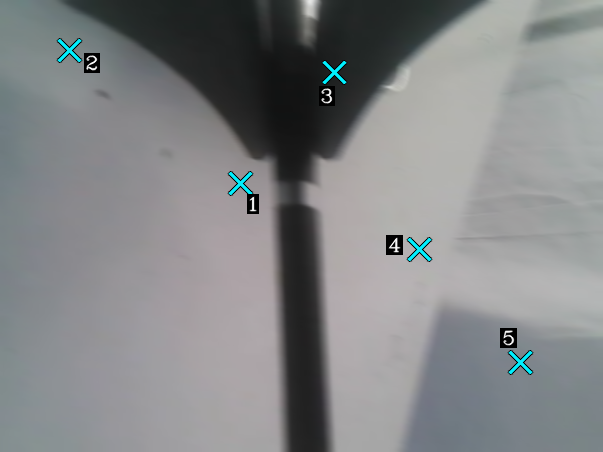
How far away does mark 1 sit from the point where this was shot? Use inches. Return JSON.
{"value_in": 6.8}
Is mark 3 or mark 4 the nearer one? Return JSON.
{"value": "mark 3"}
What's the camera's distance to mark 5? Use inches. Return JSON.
{"value_in": 14.4}
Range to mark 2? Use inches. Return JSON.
{"value_in": 4.8}
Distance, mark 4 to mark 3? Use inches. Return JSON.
{"value_in": 9.8}
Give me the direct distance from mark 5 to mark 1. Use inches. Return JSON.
{"value_in": 11.7}
